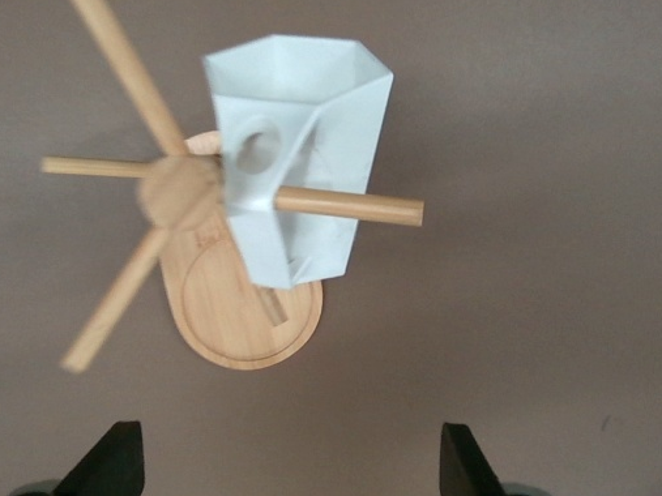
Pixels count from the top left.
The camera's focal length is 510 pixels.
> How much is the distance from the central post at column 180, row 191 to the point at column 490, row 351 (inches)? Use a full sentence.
The distance separating the central post at column 180, row 191 and the point at column 490, row 351 is roughly 17.2in.
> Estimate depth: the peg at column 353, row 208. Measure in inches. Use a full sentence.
The peg at column 353, row 208 sits 7.7in from the camera.
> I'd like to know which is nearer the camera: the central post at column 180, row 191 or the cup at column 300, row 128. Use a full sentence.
Between the central post at column 180, row 191 and the cup at column 300, row 128, the one closer to the camera is the central post.
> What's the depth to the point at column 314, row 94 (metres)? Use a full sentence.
Measured from the camera, the point at column 314, row 94 is 0.248m away.
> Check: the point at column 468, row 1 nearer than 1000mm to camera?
Yep.
